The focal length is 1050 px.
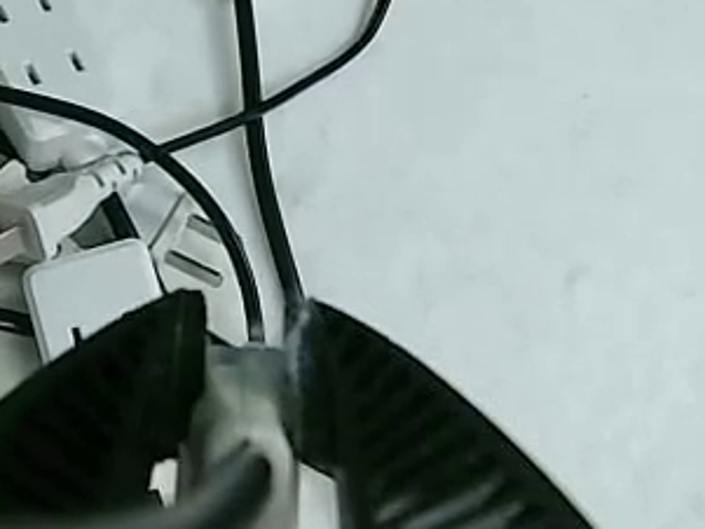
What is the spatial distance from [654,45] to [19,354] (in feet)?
0.79

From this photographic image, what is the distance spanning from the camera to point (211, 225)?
28.4 cm

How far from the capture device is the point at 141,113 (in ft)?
0.97

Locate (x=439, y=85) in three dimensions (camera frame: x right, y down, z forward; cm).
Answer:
(2.8, -5.7, 33.5)

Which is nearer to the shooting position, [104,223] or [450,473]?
[450,473]

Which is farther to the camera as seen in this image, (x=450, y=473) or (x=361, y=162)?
(x=361, y=162)

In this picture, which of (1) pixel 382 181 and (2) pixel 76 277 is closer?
(2) pixel 76 277

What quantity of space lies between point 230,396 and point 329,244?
0.17m

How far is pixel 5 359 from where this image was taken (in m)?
0.26

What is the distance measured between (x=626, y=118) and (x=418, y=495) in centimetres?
27.7

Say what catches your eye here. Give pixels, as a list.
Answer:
- white two-prong plug [242,450]

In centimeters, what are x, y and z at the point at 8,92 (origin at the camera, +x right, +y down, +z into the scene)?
(-8.6, -4.3, 25.8)

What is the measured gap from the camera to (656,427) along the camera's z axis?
310 mm

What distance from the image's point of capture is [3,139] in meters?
0.28

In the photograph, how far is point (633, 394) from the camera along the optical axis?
31.2 centimetres

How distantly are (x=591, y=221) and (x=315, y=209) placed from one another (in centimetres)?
9.0

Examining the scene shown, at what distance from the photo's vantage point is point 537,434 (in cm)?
29.6

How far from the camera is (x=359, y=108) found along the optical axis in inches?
12.65
